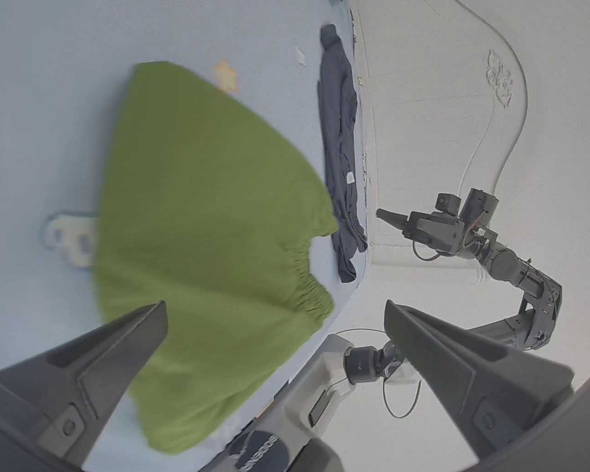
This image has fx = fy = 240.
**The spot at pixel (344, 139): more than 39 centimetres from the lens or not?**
yes

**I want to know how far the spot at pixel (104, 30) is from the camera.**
The camera is 9.1 centimetres from the spot at pixel (104, 30).

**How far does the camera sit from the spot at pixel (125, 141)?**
11.3 centimetres.

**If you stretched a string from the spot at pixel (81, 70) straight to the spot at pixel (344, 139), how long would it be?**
Looks like 56.9 centimetres.

